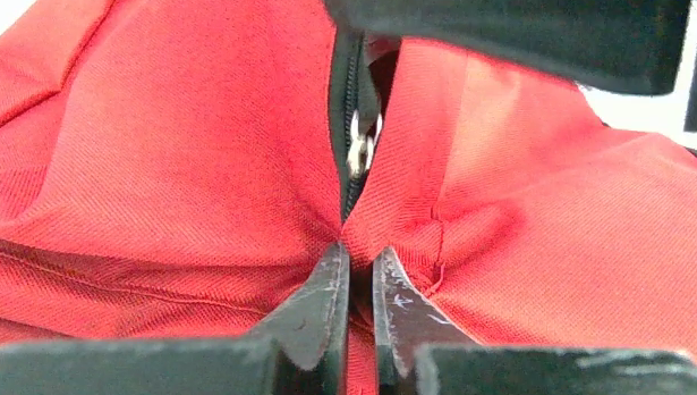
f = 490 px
**Tell me the distance from the viewpoint to the metal zipper slider located at (358, 144).**
Maybe 13.7 cm.

**From where this photo was taken, how far away is the surface at (398, 110)?**
14.5 cm, roughly.

**Please report the distance between the lens and the surface at (506, 350).**
3.3 cm or so.

**What's the length of the vector from the surface at (646, 73) to the metal zipper slider located at (358, 144)?**
I'd say 7.7 cm.

**Let me know the depth of the surface at (8, 364).**
Its depth is about 3.4 cm.

**How far from the camera would you say the surface at (542, 200) is?**
Roughly 17.9 cm.

**Given 10 cm, is the surface at (634, 305) nearer the camera than that?**
no

